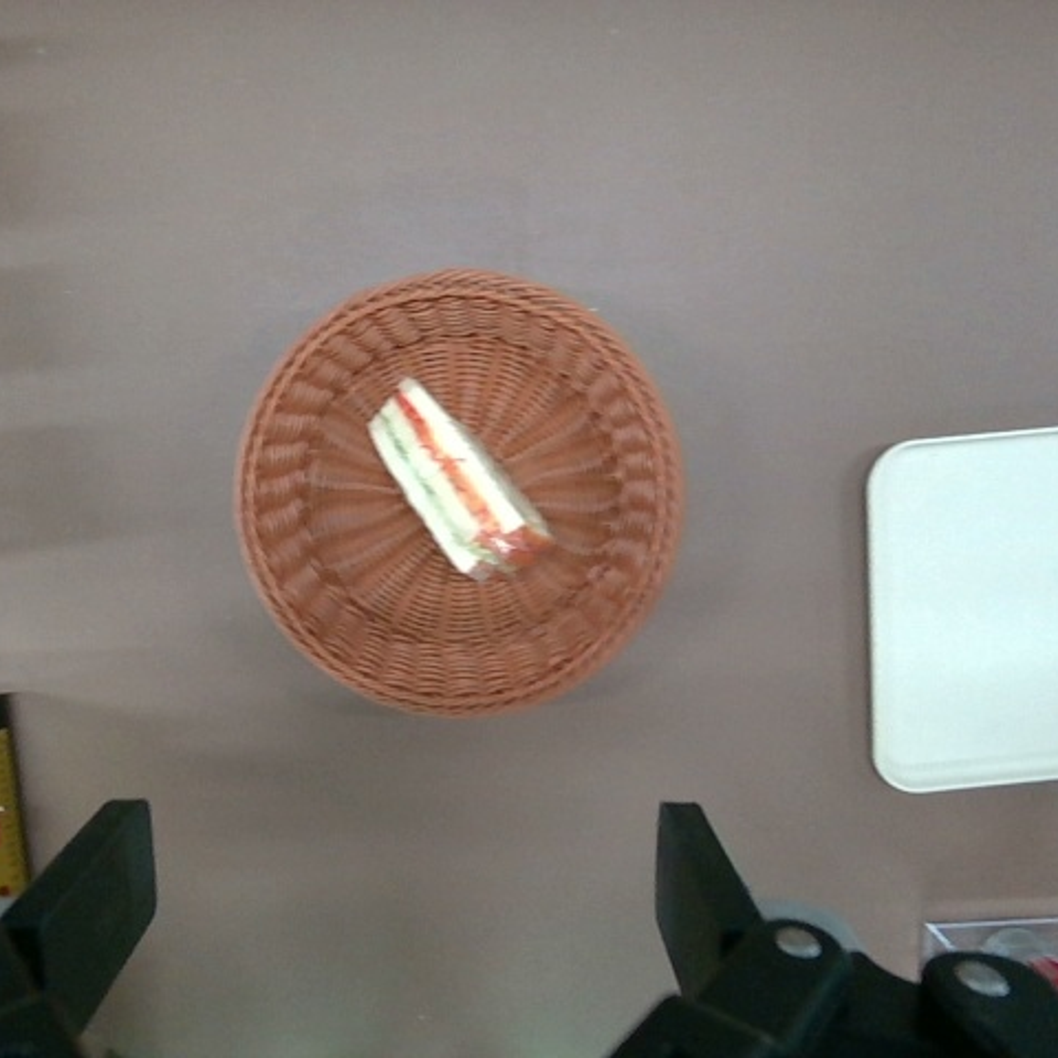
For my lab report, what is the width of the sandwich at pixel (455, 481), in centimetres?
5.5 centimetres.
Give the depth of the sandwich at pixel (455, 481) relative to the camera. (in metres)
0.512 metres.
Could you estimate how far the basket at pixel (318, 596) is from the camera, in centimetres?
60.1 centimetres.
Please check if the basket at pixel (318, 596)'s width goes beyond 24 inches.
No.
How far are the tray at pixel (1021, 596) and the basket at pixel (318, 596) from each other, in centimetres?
51.2 centimetres.
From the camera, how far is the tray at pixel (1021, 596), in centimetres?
62.5 centimetres.
